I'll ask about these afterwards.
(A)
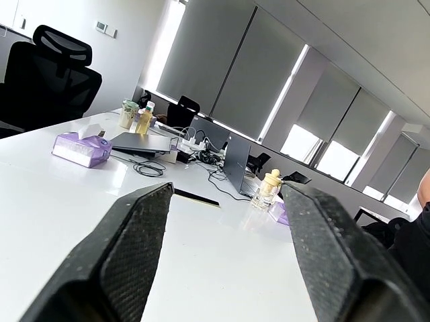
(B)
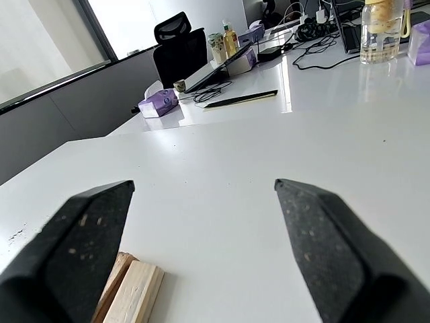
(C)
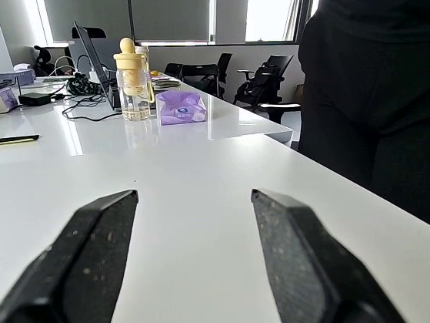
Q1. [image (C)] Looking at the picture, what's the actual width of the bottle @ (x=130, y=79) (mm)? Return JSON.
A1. {"answer_mm": 81}

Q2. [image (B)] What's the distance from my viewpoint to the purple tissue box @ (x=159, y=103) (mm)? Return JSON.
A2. {"answer_mm": 733}

